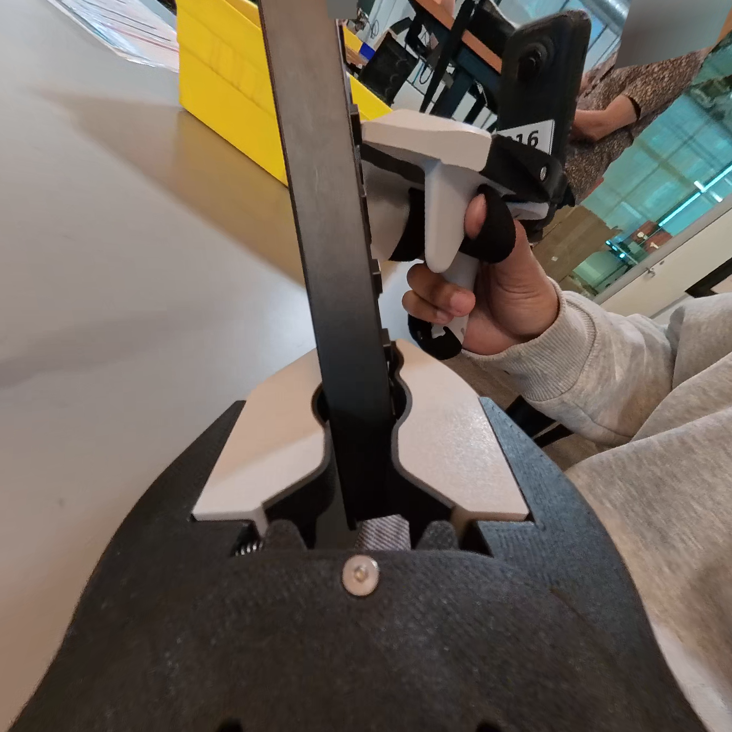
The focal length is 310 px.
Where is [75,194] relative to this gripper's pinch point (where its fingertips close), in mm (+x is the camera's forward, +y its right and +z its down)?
(43, -177, -96)

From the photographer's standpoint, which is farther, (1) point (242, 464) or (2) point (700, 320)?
(2) point (700, 320)

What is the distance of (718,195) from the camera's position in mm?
3625

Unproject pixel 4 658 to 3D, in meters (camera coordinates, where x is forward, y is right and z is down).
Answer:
(0.081, -0.096, 0.077)

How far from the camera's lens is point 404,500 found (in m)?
0.074

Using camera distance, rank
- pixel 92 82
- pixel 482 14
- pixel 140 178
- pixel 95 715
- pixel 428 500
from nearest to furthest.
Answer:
pixel 95 715, pixel 428 500, pixel 140 178, pixel 92 82, pixel 482 14

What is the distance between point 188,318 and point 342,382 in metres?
0.130

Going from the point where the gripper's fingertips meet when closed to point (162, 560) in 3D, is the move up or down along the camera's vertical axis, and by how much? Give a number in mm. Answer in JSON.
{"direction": "down", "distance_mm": 44}

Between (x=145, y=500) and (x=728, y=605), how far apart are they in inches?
9.64

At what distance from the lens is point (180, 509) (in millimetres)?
64

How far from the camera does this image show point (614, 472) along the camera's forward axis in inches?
8.23

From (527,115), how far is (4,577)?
31.8 cm

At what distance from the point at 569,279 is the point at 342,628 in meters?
5.244

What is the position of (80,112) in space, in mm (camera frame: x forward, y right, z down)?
(239, -222, -197)

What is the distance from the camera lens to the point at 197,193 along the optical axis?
0.837 ft

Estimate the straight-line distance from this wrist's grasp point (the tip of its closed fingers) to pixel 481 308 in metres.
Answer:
0.129

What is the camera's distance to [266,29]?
0.077 metres

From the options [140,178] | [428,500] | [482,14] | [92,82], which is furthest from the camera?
[482,14]

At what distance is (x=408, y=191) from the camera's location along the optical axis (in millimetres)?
173

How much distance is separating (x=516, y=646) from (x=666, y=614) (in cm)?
19.3

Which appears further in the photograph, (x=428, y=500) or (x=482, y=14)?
(x=482, y=14)

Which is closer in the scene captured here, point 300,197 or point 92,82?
point 300,197

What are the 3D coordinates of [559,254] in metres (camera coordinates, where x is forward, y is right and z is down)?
(3.916, 2.472, -1.427)

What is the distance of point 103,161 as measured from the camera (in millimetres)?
219

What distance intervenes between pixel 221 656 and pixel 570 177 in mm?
2051

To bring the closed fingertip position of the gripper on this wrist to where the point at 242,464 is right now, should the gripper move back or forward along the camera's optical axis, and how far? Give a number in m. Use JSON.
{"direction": "back", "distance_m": 0.071}

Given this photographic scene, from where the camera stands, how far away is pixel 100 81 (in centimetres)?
28.1
